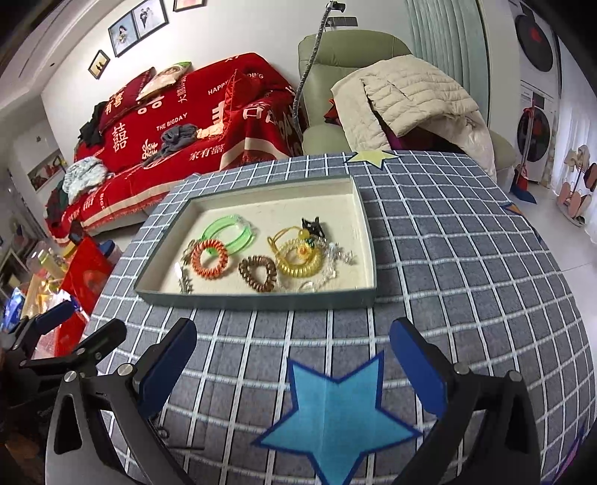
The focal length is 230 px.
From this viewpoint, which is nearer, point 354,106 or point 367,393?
point 367,393

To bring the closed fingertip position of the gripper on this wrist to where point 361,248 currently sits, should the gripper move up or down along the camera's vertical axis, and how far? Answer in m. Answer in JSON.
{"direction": "up", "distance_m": 0.044}

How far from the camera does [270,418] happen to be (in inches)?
6.18

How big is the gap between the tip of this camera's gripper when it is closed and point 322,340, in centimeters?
8.8

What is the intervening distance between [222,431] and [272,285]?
0.512ft

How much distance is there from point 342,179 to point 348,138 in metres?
0.411

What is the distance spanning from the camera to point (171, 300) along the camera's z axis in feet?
0.802

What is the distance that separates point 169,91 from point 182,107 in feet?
0.685

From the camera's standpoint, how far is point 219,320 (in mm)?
237

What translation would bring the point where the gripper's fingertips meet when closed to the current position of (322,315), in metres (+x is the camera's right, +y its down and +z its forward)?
(0.029, 0.023, 0.091)

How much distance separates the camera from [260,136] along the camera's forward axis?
88.6 centimetres

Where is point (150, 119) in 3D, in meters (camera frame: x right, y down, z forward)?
(-1.142, -1.095, 1.359)

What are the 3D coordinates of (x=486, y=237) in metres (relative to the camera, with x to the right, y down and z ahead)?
(0.273, -0.024, 0.236)

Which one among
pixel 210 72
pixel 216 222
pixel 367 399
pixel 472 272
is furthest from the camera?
pixel 210 72

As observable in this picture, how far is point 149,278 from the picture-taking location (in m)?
0.278

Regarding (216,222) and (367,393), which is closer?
(367,393)

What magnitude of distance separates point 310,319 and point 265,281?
0.071 metres

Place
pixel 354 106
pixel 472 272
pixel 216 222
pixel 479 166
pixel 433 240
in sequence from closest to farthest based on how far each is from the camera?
pixel 472 272 < pixel 433 240 < pixel 216 222 < pixel 479 166 < pixel 354 106

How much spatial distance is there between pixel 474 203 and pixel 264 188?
14.05 inches

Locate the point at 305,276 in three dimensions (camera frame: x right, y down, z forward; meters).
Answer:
(0.014, 0.024, 0.253)

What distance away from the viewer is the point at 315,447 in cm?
13.3

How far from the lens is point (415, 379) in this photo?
0.074 metres

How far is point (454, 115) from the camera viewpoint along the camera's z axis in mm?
491

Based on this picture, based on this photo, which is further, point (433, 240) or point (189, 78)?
point (189, 78)

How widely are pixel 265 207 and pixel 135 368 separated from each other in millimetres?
328

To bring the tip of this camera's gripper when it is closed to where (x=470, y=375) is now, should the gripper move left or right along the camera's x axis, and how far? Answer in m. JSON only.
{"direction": "right", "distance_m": 0.062}

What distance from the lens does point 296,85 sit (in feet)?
4.356
